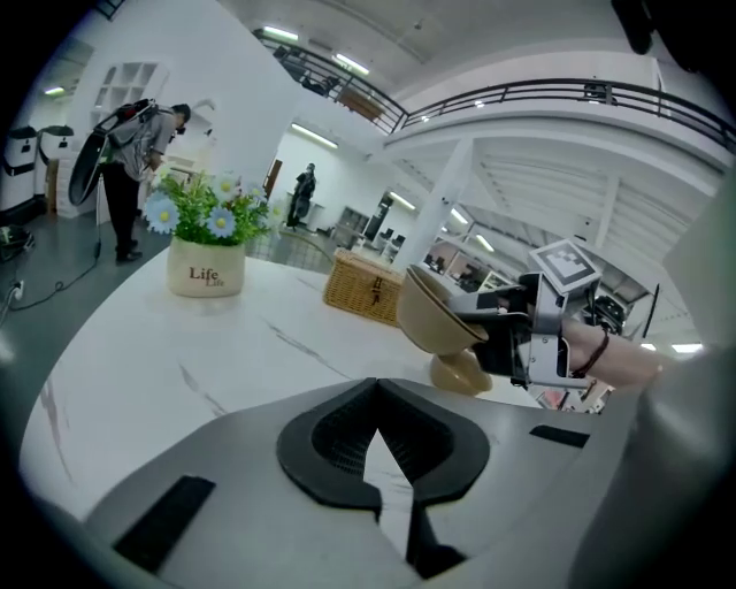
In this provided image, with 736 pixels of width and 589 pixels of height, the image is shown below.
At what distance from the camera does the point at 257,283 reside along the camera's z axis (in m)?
0.290

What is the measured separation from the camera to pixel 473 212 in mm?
1683

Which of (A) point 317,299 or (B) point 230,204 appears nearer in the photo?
(B) point 230,204

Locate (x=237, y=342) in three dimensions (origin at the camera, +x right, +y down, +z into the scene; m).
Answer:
(-0.155, 0.057, 0.168)

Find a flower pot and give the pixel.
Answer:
[208, 265]

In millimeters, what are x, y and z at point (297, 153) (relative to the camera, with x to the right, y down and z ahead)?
(-1752, -3273, 3250)

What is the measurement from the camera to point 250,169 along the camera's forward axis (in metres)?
1.591

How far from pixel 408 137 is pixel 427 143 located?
0.696m

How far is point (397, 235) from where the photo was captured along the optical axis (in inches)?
178.74

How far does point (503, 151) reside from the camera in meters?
1.456

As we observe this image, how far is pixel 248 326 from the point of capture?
0.198m

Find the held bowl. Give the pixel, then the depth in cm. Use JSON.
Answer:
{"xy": [435, 315], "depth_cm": 14.3}

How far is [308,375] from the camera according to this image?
180 millimetres

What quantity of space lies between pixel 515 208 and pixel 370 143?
3.286 meters

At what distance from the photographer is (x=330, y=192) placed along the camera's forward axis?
4013 mm

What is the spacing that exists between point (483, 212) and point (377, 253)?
329.8 cm

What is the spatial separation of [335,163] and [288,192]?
1.359 m

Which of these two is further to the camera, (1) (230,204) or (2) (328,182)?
(2) (328,182)

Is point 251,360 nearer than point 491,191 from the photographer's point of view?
Yes
